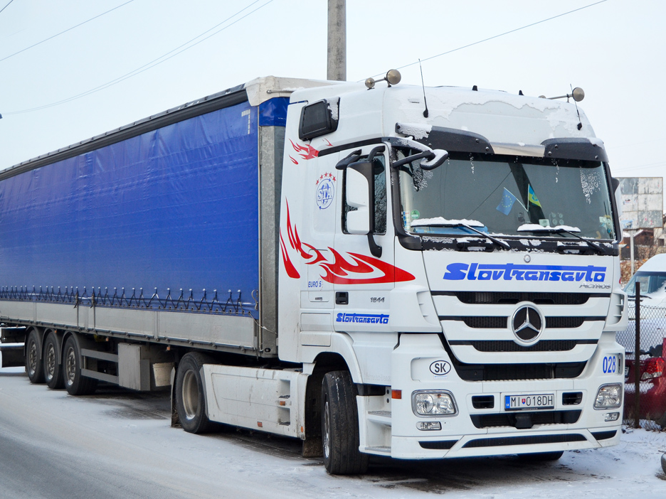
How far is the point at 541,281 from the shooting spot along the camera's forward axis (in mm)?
7409

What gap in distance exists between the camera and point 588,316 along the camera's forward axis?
7705mm

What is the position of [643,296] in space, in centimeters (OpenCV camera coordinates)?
(603, 92, 1650)

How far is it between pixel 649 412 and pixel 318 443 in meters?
4.01

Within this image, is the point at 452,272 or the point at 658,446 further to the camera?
the point at 658,446

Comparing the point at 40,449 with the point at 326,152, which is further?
the point at 40,449

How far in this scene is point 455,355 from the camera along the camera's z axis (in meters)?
7.19

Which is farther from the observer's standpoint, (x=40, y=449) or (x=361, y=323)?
(x=40, y=449)

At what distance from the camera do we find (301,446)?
10.1 meters

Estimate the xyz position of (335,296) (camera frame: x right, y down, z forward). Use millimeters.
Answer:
(24, 450, 8086)

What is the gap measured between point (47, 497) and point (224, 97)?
4915mm

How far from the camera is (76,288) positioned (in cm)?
1485

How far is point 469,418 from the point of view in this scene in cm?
721

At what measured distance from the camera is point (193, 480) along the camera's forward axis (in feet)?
26.4

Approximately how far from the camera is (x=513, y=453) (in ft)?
23.8

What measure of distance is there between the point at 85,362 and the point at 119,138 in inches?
169

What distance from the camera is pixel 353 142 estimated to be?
26.1 ft

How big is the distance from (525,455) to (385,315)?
290cm

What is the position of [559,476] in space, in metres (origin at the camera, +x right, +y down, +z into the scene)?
(2.16, 2.17, 8.10)

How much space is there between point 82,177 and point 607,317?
32.3ft

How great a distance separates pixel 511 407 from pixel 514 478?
1.11m
